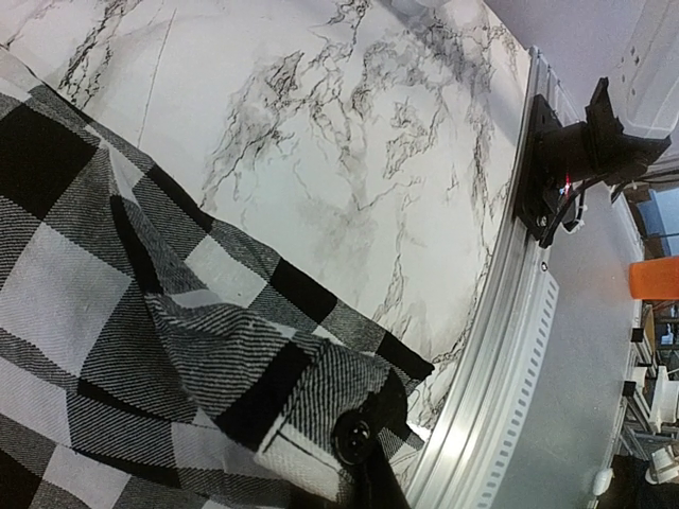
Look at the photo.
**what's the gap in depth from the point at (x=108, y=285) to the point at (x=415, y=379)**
~82 mm

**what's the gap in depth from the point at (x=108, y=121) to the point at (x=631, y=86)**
~30 mm

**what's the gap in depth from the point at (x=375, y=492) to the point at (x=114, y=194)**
~60 mm

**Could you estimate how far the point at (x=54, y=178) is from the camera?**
~107 mm

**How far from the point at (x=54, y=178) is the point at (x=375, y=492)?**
~153 mm

